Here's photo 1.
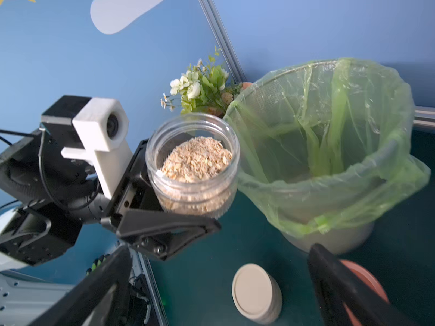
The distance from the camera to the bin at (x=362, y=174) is 0.184 metres.
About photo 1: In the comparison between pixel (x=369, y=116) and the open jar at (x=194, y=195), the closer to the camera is the open jar at (x=194, y=195).
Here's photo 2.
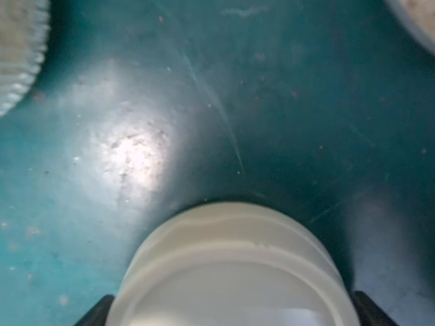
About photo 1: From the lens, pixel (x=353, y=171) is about 0.184 metres away.
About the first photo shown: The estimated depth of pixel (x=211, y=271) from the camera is 0.492 metres.
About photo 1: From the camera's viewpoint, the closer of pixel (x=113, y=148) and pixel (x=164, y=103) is pixel (x=113, y=148).
